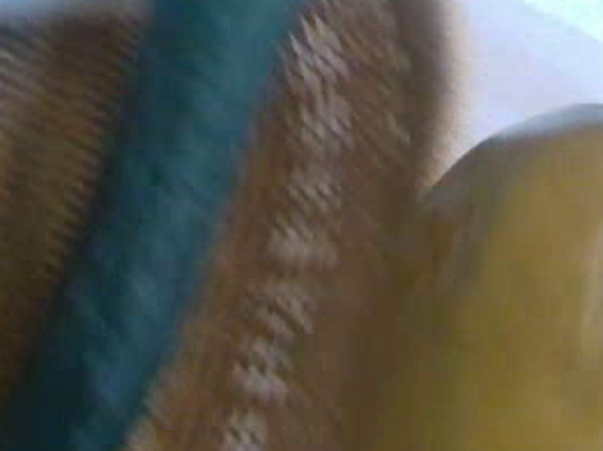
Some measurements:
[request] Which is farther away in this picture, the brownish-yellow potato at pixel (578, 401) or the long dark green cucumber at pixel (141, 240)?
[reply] The long dark green cucumber is further.
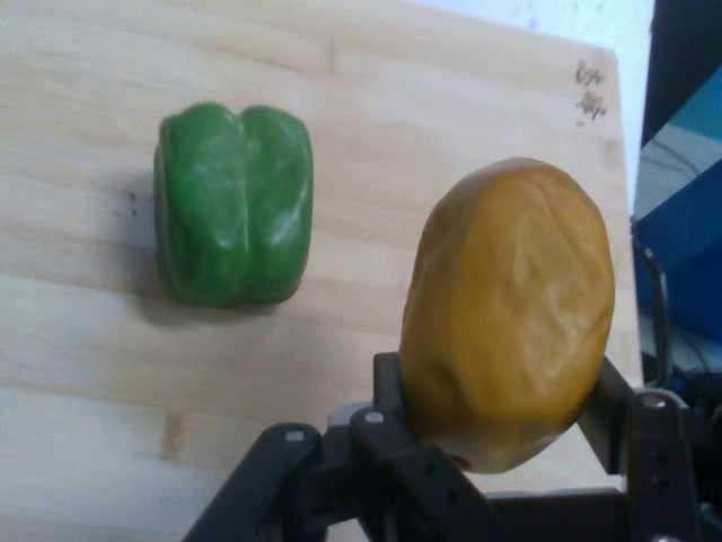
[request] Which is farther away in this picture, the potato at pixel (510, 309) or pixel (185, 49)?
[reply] Pixel (185, 49) is further.
